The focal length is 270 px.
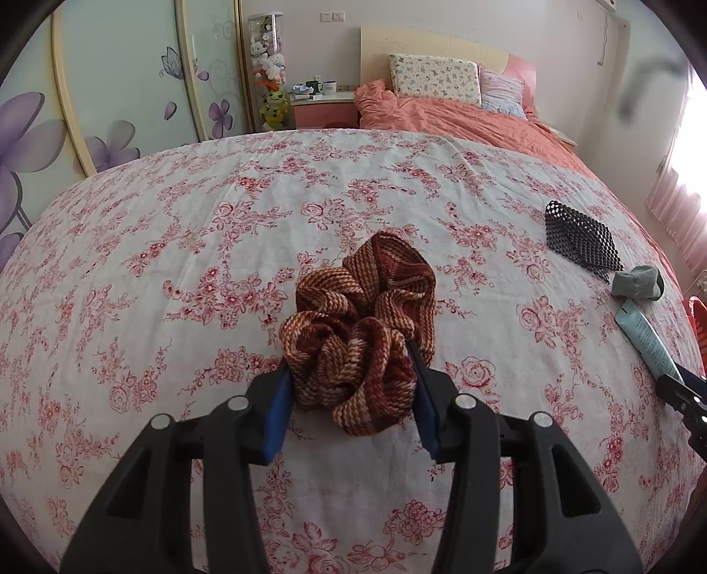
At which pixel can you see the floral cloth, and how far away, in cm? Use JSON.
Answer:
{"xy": [177, 265], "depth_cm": 16.6}

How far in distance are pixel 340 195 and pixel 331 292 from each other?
0.406 feet

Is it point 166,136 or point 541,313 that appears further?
point 166,136

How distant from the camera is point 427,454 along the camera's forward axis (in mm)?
99

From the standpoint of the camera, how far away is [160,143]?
84.8 centimetres

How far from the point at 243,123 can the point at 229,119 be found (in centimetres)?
26.2

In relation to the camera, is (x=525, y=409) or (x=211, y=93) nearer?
(x=525, y=409)

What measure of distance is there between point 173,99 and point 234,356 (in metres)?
1.422

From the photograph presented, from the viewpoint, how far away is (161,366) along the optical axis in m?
0.119

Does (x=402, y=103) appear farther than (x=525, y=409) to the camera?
Yes

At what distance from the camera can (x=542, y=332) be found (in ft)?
0.445

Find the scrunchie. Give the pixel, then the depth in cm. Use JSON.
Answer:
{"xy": [363, 336], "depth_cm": 10.2}

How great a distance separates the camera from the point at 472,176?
0.804 ft

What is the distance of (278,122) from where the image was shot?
1.741 m

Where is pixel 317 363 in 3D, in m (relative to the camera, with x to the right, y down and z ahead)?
(-0.013, 0.028, 0.099)

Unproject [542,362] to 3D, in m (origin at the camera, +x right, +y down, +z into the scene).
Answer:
(0.110, 0.043, 0.123)

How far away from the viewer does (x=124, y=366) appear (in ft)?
0.376

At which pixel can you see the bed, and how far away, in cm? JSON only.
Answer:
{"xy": [464, 119], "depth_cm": 128.1}

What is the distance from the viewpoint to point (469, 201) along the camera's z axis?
21.9cm

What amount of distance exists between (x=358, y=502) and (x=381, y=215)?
184 millimetres
